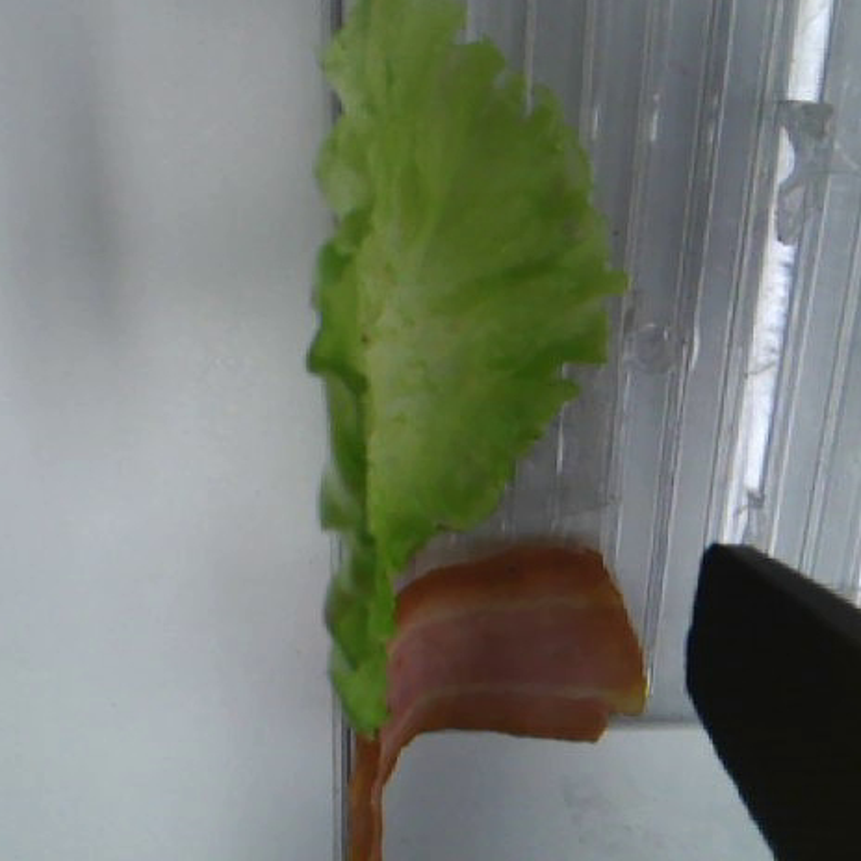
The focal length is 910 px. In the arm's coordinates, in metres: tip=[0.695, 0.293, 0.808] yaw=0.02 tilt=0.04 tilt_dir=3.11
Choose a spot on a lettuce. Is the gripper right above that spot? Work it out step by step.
Lettuce: pixel (457, 323)
Going straight down, the gripper lands at: (331, 389)
Error right in the picture ≈ 0.023 m
Error up in the picture ≈ 0.021 m
Picture right, in the arm's axes = (cos(yaw), sin(yaw)) = (cos(0.02), sin(0.02)) = (1.000, 0.020)
Picture up, in the arm's axes = (-sin(yaw), cos(yaw)) = (-0.020, 1.000)
Move = error right × picture right + error up × picture up = 0.023 × (1.000, 0.020) + 0.021 × (-0.020, 1.000) = (0.023, 0.021) m
Target = tip + move = (0.695, 0.293) + (0.023, 0.021) = (0.718, 0.314) m
Length of the move = √(0.023² + 0.021²) = 0.031 m
Lined up (within 0.02 m)? 0.031 ≥ 0.02, so no
